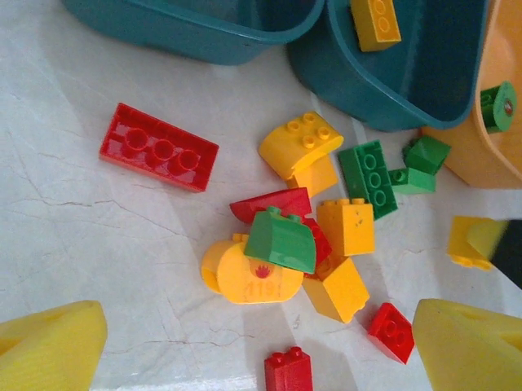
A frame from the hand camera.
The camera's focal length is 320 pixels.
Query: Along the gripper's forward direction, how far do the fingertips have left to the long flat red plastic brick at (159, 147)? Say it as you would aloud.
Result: Twelve centimetres.
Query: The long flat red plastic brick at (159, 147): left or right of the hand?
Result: Left.
